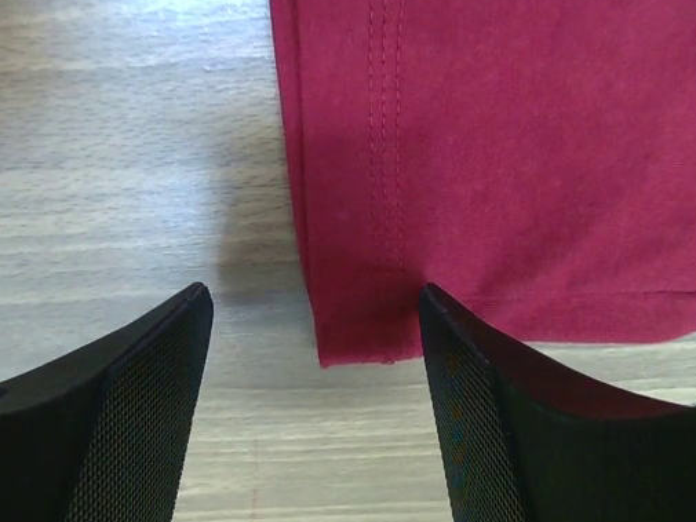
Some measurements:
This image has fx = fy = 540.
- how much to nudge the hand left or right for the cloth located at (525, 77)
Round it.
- right by 5 cm
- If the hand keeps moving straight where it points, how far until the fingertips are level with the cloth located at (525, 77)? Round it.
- 3 cm
